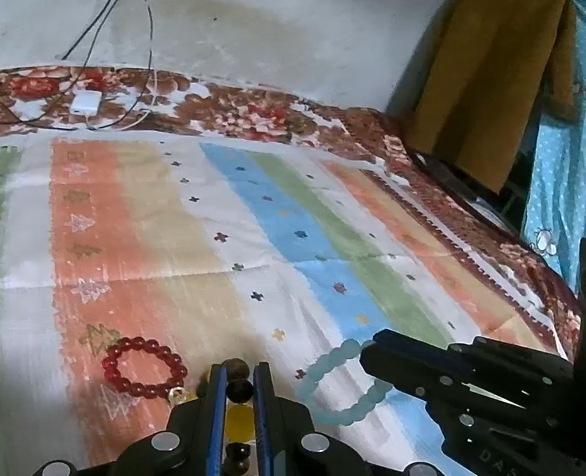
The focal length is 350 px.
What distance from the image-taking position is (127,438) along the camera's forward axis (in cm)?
21.8

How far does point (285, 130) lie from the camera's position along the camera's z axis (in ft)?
3.30

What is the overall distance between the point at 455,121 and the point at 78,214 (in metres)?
1.30

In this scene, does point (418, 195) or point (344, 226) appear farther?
point (418, 195)

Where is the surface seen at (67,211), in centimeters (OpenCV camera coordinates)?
(-30.4, -4.6, 41.0)

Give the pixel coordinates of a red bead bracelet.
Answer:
[144, 368]

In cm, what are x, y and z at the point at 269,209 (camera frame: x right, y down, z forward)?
(-3.9, -5.0, 60.9)

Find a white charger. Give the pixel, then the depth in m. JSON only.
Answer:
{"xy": [85, 101], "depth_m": 0.711}

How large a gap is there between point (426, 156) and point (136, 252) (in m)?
1.20

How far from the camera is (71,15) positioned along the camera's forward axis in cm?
66.5

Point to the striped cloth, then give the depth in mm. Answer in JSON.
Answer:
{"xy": [147, 232], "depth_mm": 442}

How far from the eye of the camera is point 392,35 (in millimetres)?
1205

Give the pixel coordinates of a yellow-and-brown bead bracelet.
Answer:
(240, 419)

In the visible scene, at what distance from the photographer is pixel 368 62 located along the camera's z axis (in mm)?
1247

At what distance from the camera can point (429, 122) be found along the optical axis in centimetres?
124.0

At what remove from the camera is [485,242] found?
3.199ft

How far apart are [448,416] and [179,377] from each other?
0.24 metres

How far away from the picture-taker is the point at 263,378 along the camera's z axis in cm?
10.2

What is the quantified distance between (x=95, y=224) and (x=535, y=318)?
917mm

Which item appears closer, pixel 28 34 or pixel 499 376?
pixel 499 376
